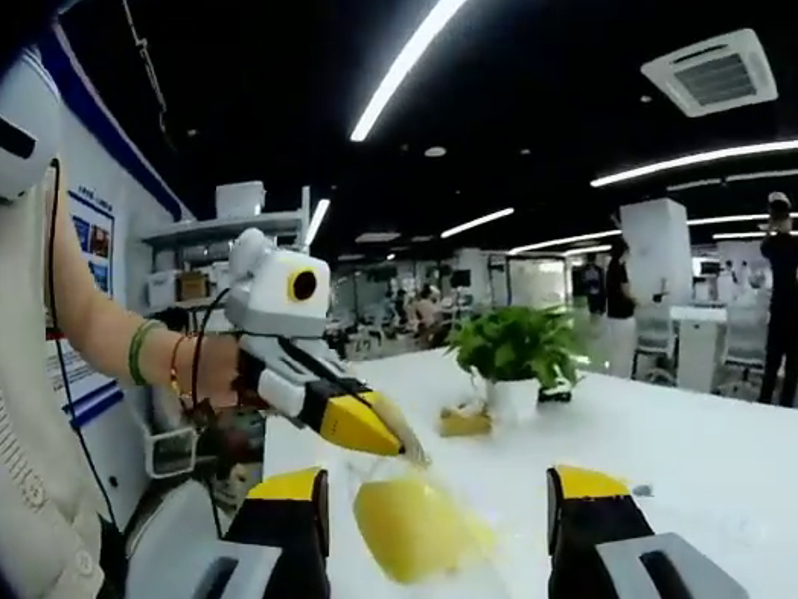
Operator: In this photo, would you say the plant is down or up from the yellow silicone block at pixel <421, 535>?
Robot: up
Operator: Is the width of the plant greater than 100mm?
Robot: Yep
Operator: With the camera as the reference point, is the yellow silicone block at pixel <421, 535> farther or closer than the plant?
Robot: closer
